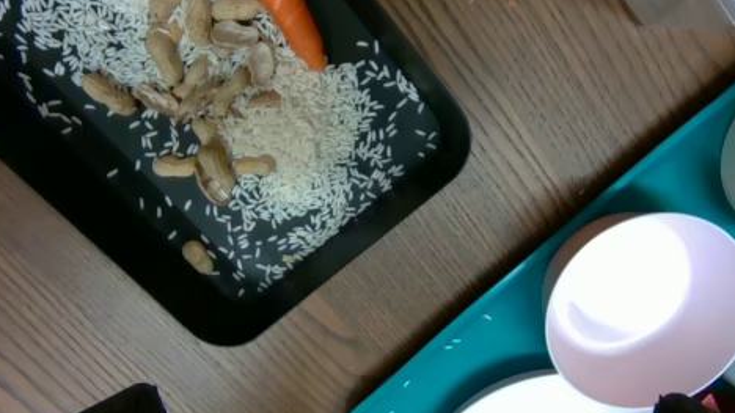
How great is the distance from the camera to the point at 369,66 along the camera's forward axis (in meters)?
0.282

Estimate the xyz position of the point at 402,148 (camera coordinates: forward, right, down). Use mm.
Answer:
(294, 21, -33)

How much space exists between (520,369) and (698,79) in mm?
209

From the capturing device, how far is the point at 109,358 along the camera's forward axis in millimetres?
332

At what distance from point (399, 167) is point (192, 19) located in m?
0.132

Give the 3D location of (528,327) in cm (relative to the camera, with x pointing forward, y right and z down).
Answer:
(32.1, 10.5, 7.9)

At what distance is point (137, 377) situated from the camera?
0.335 metres

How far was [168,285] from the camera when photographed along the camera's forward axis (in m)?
0.290

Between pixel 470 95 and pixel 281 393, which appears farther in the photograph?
pixel 281 393

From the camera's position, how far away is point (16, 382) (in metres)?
0.336

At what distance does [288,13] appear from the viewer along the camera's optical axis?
0.857 feet

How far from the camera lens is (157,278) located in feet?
0.937

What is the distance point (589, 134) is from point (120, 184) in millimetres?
272

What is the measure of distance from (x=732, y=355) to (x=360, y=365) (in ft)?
0.728

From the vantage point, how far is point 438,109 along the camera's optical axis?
283 millimetres

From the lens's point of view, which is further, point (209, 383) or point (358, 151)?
point (209, 383)

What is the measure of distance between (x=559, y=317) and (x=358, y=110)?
0.177 metres

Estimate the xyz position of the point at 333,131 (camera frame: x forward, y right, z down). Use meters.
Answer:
(0.289, -0.018, -0.042)

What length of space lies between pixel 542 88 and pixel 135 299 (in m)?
0.273

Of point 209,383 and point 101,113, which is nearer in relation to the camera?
point 101,113

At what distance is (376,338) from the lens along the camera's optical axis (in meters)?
0.327
